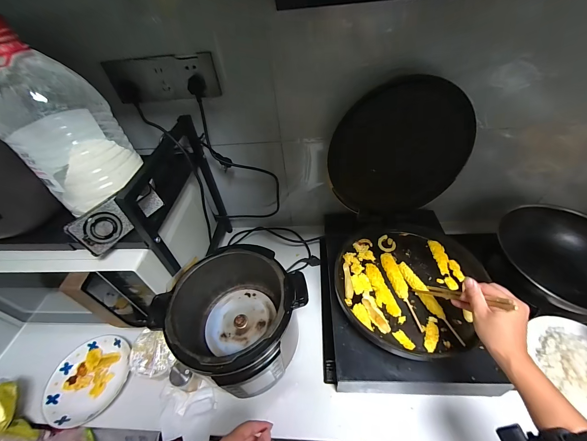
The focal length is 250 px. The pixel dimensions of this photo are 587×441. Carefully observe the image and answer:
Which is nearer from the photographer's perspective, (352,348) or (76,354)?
(352,348)

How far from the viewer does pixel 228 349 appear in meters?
0.57

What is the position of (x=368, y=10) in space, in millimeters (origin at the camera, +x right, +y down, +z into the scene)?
(150, -422, 509)

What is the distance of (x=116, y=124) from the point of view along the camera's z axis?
49.8 centimetres

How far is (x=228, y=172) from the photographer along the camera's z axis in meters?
0.76

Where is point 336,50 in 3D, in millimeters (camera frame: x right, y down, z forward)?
(96, -378, 564)

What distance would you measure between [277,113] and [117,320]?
0.63 metres

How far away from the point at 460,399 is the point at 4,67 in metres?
1.00

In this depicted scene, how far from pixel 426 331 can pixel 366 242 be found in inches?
9.71

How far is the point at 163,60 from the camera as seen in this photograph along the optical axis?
21.58 inches

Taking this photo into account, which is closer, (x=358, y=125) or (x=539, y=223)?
(x=358, y=125)

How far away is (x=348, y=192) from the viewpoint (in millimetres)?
664

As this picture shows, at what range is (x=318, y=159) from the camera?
2.451ft

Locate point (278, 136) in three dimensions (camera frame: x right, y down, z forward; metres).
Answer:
(-0.040, -0.224, 0.680)

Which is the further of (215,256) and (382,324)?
(215,256)

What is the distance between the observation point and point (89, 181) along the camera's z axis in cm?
47.2

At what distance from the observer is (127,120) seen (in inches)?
24.72

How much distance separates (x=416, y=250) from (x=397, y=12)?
0.53m

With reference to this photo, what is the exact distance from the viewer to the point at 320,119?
0.67m

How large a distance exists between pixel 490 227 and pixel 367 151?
0.56m

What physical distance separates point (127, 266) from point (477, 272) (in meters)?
0.75
